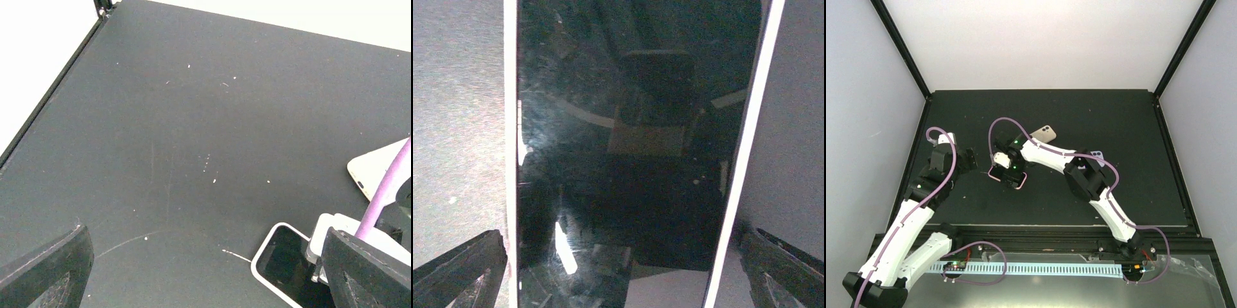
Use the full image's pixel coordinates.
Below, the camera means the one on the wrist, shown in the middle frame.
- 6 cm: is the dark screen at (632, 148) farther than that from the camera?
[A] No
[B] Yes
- [B]
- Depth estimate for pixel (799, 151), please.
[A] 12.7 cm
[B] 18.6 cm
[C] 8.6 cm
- [C]
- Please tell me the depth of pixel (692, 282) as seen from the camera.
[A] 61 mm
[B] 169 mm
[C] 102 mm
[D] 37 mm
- [C]
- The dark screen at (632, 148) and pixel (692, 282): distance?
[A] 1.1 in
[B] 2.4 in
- [B]
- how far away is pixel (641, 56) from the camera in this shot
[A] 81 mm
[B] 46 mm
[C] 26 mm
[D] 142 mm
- [A]
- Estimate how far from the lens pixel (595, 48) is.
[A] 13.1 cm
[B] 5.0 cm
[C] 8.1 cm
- [C]
